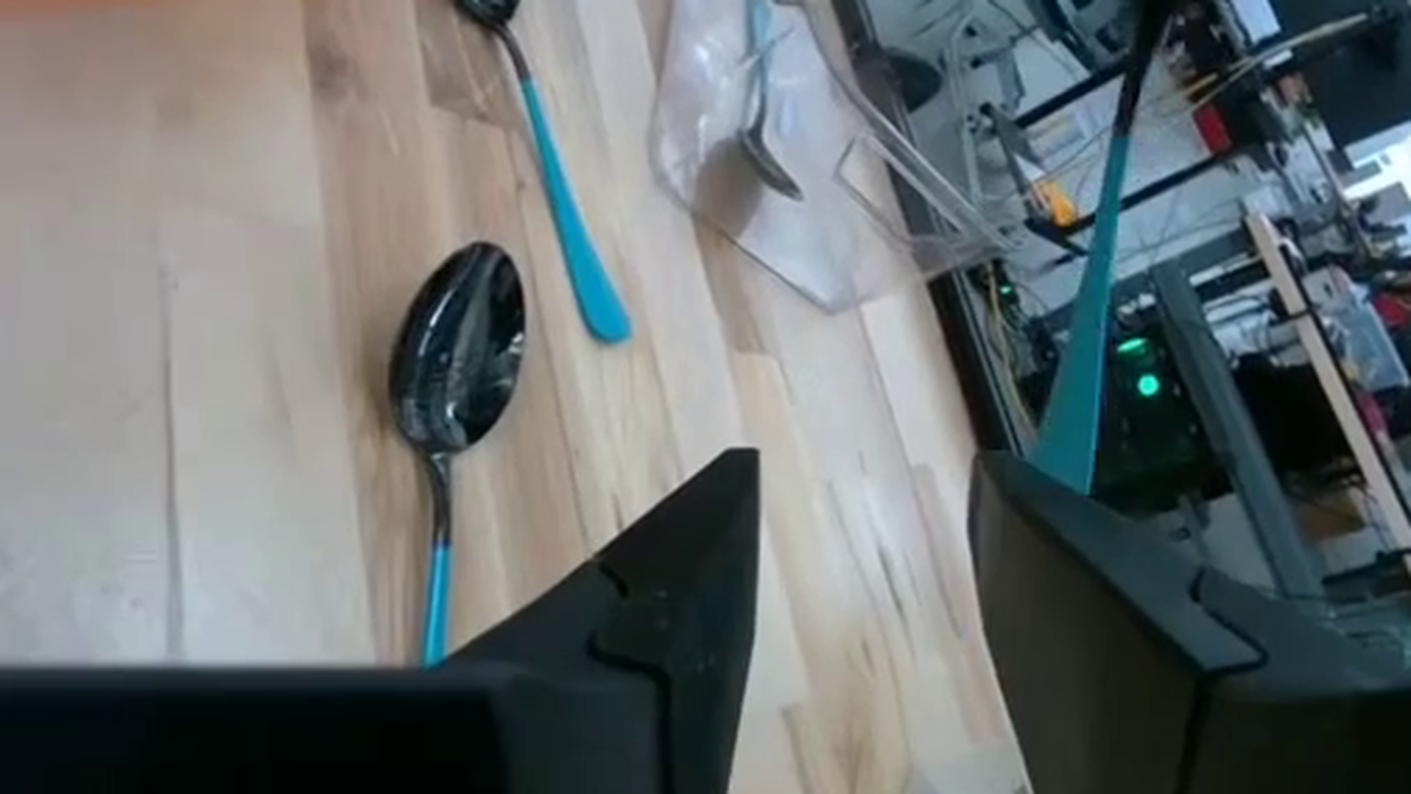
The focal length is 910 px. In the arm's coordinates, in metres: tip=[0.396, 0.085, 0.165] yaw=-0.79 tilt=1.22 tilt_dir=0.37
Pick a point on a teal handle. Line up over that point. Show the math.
Teal handle: pixel (442, 549)
Spot straight below the gripper: (238, 749)
Gap right in the image ≈ 0.034 m
Gap up in the image ≈ 0.058 m
Image right, in the arm's axes = (cos(yaw), sin(yaw)) = (cos(-0.79), sin(-0.79)) = (0.704, -0.710)
Image up, in the arm's axes = (-sin(yaw), cos(yaw)) = (0.710, 0.704)
Move = gap right * image right + gap up * image up = 0.034 * (0.704, -0.710) + 0.058 * (0.710, 0.704) = (0.065, 0.017) m
New position = tip + move = (0.396, 0.085) + (0.065, 0.017) = (0.461, 0.102) m
Length of the move = sqrt(0.065^2 + 0.017^2) = 0.067 m
Already lined up (within 0.02 m)? 0.067 >= 0.02, so no
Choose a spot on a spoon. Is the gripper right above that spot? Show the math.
Spoon: pixel (462, 339)
Spot straight below the gripper: (238, 749)
Gap right in the image ≈ 0.014 m
Gap up in the image ≈ 0.112 m
Image right, in the arm's axes = (cos(yaw), sin(yaw)) = (cos(-0.79), sin(-0.79)) = (0.704, -0.710)
Image up, in the arm's axes = (-sin(yaw), cos(yaw)) = (0.710, 0.704)
Move = gap right * image right + gap up * image up = 0.014 * (0.704, -0.710) + 0.112 * (0.710, 0.704) = (0.089, 0.069) m
New position = tip + move = (0.396, 0.085) + (0.089, 0.069) = (0.485, 0.154) m
Length of the move = sqrt(0.089^2 + 0.069^2) = 0.113 m
Lined up (within 0.02 m)? 0.113 >= 0.02, so no
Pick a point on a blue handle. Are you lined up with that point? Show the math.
Blue handle: pixel (604, 314)
Spot straight below the gripper: (238, 749)
Gap right in the image ≈ 0.075 m
Gap up in the image ≈ 0.171 m
Image right, in the arm's axes = (cos(yaw), sin(yaw)) = (cos(-0.79), sin(-0.79)) = (0.704, -0.710)
Image up, in the arm's axes = (-sin(yaw), cos(yaw)) = (0.710, 0.704)
Move = gap right * image right + gap up * image up = 0.075 * (0.704, -0.710) + 0.171 * (0.710, 0.704) = (0.174, 0.067) m
New position = tip + move = (0.396, 0.085) + (0.174, 0.067) = (0.570, 0.152) m
Length of the move = sqrt(0.174^2 + 0.067^2) = 0.186 m
Lined up (within 0.02 m)? 0.186 >= 0.02, so no
